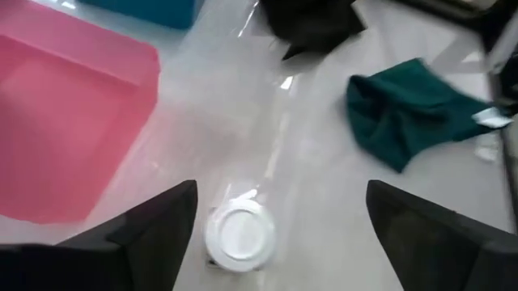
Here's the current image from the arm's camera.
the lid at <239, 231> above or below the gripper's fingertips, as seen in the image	below
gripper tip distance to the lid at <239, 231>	6.5 cm
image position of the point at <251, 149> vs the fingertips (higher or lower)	higher
